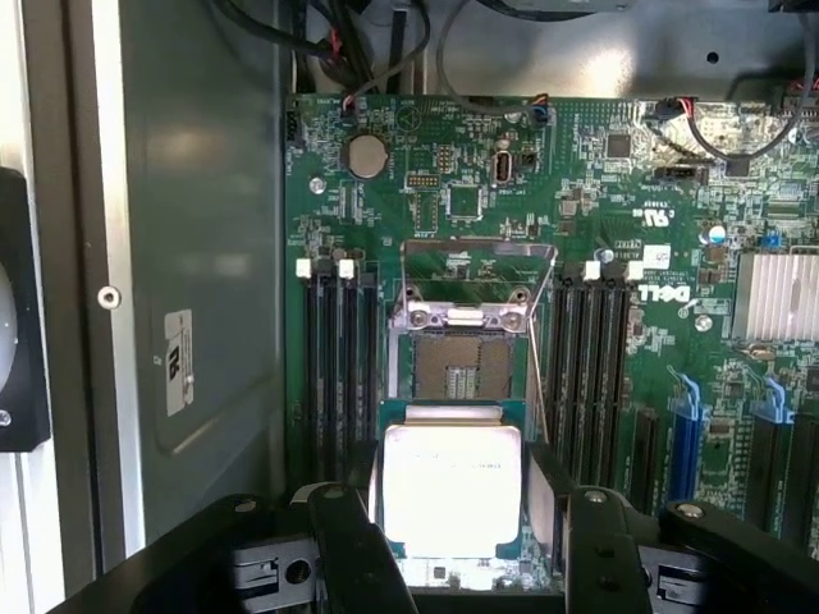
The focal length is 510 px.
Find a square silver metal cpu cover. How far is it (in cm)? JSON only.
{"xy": [451, 489], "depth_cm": 13.8}
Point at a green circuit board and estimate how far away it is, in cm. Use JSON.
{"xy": [612, 182], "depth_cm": 24.3}
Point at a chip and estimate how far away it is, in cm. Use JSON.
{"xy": [618, 146], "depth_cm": 24.0}
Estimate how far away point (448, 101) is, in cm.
24.1
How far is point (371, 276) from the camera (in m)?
0.231
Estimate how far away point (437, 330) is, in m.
0.248
